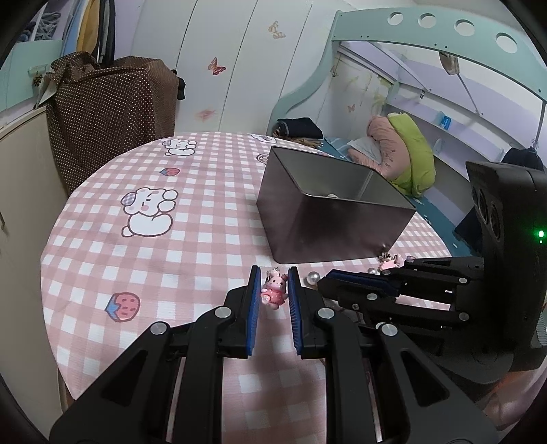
Question: What distance separates the point at (x=197, y=120) from the camera?
Answer: 51.0 inches

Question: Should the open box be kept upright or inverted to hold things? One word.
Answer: Upright

Question: Camera-to-spot located at (x=273, y=291) range?
Answer: 4.8 inches

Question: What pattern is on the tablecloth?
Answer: It has a pink and white check with cartoon animals and hearts.

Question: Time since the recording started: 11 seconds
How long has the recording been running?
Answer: 11 seconds

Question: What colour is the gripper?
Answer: The gripper is black.

